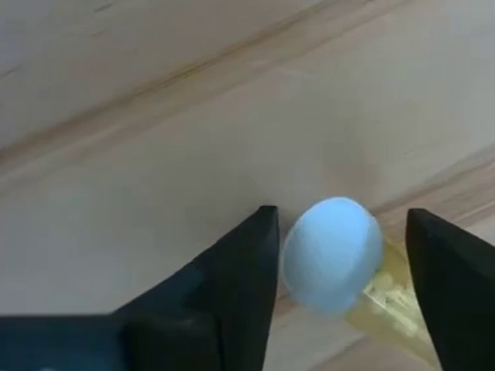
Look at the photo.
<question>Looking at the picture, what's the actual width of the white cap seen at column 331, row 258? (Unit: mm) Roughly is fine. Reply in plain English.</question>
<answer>It's about 25 millimetres across.</answer>
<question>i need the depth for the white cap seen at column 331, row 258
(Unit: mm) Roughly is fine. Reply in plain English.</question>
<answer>108 millimetres, roughly.</answer>
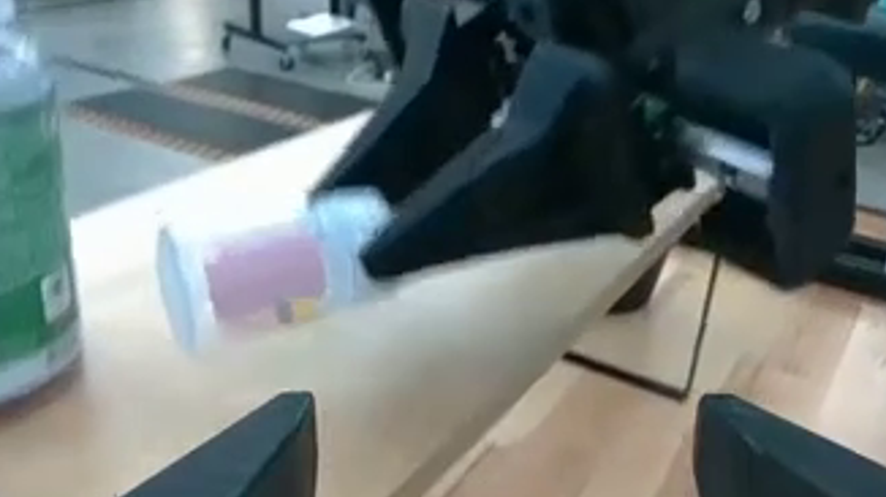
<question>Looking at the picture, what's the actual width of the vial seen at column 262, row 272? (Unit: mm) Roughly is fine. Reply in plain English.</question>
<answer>It's about 29 millimetres across.</answer>
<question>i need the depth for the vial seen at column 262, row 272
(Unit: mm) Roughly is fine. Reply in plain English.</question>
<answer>227 millimetres, roughly.</answer>
